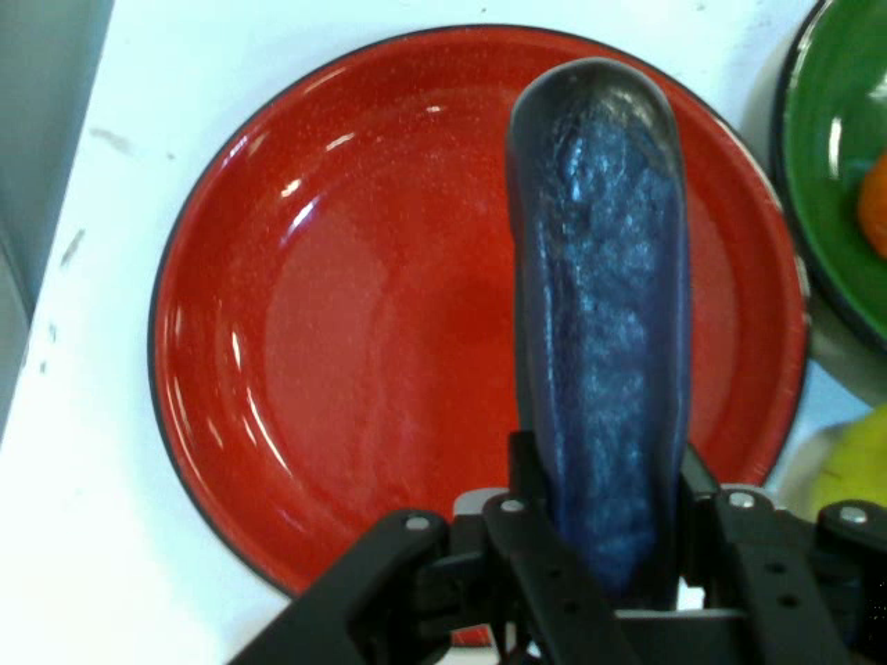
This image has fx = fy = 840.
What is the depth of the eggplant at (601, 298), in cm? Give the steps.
Actual size ≈ 10.1 cm
Endpoints: (591, 60), (614, 598)
Apparent size = √((614 - 591)² + (598 - 60)²) = 538 px
Depth = focal length · actual size / apparent size = 840 · 10.1 / 538 = 15.8 cm
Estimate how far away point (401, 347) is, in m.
0.341
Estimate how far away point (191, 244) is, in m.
0.328
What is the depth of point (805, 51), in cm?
32.4
